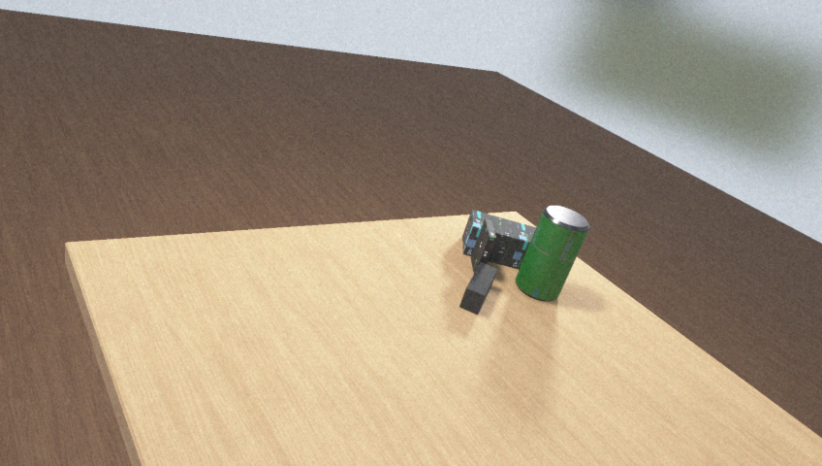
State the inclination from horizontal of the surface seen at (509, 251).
90 deg
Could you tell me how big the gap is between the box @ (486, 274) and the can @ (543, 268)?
4.2cm
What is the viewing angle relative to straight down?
64 deg
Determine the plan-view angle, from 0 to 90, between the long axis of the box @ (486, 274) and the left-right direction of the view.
71 deg
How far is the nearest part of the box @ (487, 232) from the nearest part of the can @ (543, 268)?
5.1cm
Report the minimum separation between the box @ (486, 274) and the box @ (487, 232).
0.9cm
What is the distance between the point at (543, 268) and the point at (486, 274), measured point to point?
8.2cm
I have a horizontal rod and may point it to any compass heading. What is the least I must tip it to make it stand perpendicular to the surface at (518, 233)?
89 deg
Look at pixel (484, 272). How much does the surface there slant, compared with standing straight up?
90 deg
